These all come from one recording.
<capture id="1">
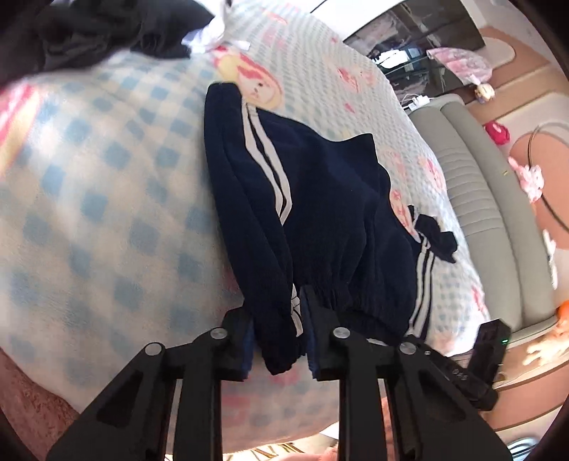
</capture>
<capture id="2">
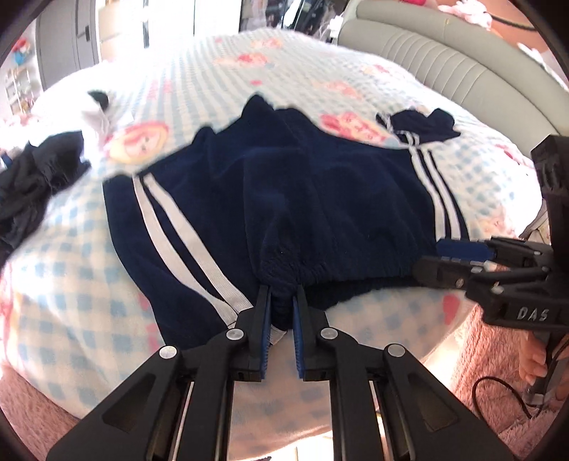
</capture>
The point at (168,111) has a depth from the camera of 32.1 centimetres.
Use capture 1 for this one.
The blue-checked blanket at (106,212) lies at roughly 7.9 centimetres from the camera.
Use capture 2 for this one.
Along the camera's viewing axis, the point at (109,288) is 13.0 centimetres out.
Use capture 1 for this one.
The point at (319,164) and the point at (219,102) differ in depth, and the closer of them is the point at (219,102).
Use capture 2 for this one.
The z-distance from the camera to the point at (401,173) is 22.0 centimetres.
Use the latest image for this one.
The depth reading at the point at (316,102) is 39.6 centimetres.
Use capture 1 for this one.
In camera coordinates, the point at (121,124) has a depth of 9.2 centimetres.
